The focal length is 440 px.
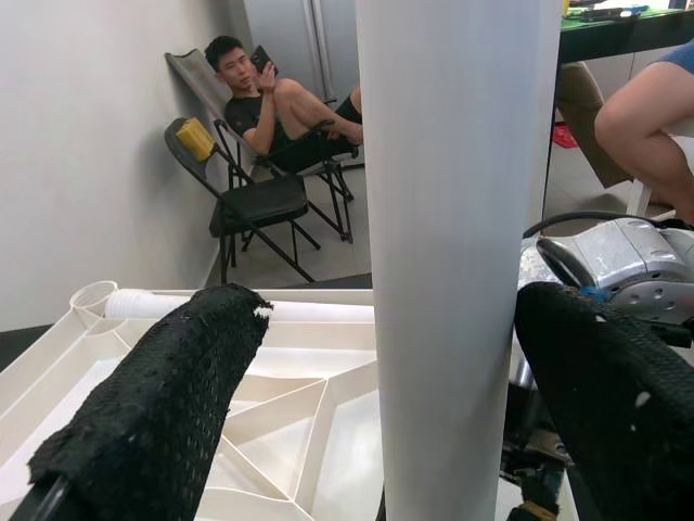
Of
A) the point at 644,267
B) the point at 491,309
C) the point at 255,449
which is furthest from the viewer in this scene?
the point at 255,449

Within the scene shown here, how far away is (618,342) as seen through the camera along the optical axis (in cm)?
7.0

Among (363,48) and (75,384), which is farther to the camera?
(75,384)

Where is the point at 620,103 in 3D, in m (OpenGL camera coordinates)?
(0.673, 0.388, -1.080)

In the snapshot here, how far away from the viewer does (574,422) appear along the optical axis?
3.09 inches

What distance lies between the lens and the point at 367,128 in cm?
8.4

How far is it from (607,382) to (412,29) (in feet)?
0.208

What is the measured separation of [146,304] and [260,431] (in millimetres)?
226

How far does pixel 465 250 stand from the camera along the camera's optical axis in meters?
0.081

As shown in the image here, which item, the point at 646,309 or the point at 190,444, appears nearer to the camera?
the point at 190,444

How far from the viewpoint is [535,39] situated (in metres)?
0.072

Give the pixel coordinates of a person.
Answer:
(271, 110)

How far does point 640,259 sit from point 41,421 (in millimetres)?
503

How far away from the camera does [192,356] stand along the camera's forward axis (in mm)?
70

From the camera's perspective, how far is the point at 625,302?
25.0cm

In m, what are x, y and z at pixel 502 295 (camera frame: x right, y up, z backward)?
(0.030, -0.007, -0.087)

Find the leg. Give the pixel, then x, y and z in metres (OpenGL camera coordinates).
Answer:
[455, 249], at (0.020, 0.002, -0.081)

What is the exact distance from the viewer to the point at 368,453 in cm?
34.7

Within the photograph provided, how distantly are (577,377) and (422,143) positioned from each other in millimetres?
49
